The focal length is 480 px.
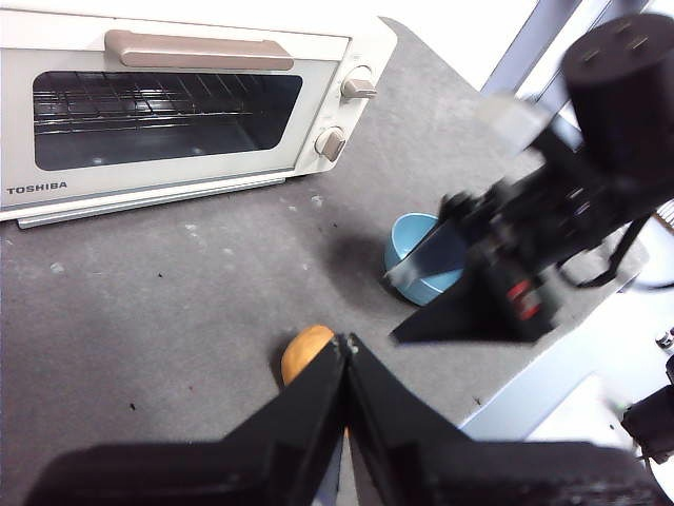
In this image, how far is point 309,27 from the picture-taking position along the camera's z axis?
40.0 centimetres

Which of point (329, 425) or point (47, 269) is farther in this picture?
point (47, 269)

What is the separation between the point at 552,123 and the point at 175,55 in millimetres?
242

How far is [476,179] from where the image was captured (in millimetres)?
791

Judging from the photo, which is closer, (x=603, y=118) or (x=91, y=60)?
(x=603, y=118)

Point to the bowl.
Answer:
(413, 240)

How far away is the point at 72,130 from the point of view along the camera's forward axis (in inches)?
13.80

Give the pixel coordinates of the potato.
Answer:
(303, 353)

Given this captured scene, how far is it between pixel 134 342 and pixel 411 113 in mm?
638

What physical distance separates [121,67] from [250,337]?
23.4 centimetres

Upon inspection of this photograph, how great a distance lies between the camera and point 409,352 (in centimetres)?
48.8

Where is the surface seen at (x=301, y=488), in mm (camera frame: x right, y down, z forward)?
(-6, 35, 72)

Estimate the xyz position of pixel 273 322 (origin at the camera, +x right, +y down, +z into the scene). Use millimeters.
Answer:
(-66, 64, 444)

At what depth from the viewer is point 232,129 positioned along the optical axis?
44.8 centimetres

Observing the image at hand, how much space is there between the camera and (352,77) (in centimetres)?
47.8

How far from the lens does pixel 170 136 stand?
410 millimetres

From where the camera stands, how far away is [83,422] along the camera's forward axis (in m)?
0.33

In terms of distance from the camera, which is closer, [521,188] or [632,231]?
[521,188]

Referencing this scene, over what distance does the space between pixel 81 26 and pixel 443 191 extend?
1.748 ft
